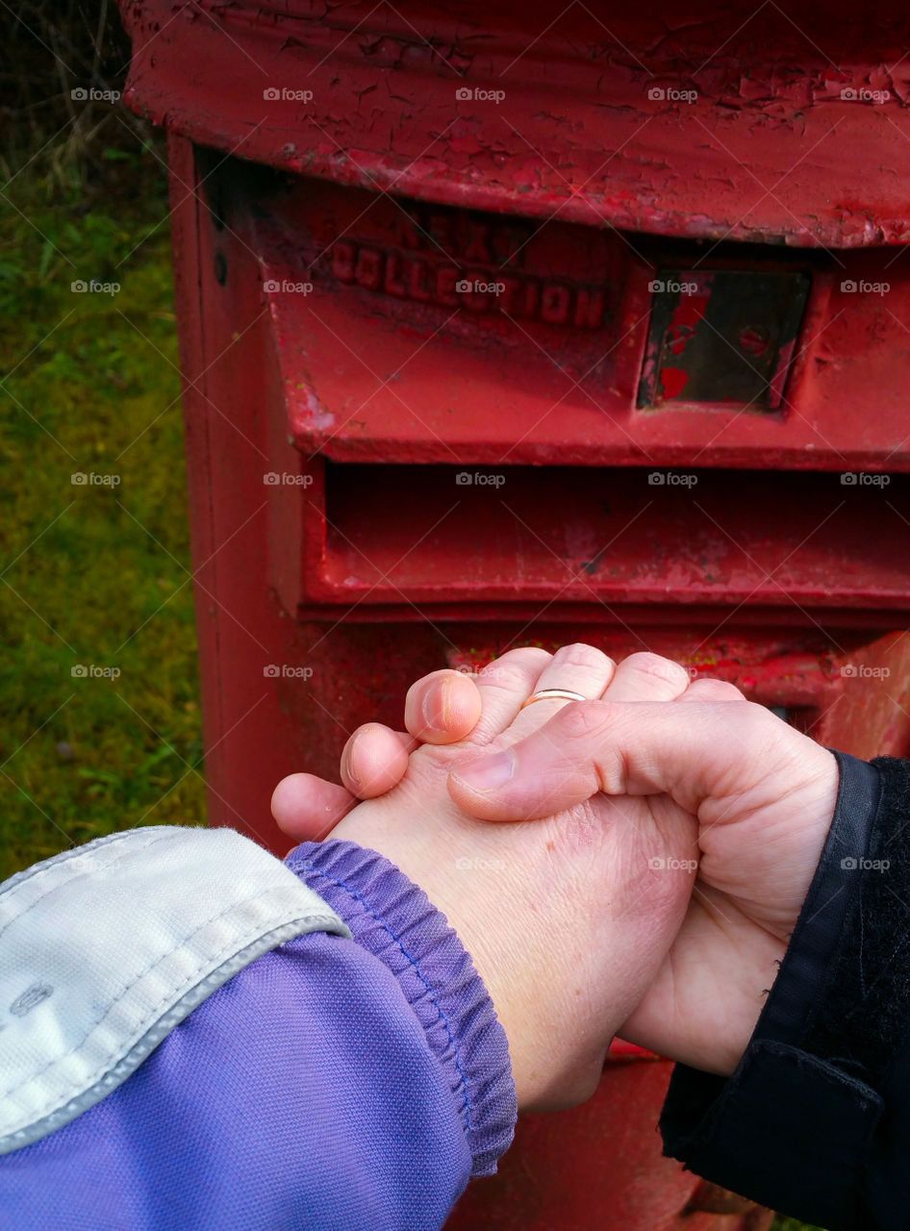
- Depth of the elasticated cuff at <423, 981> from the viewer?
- 15 inches
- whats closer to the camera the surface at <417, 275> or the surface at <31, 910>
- the surface at <31, 910>
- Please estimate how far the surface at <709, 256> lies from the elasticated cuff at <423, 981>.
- 8 inches
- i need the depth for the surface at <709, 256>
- 16 inches
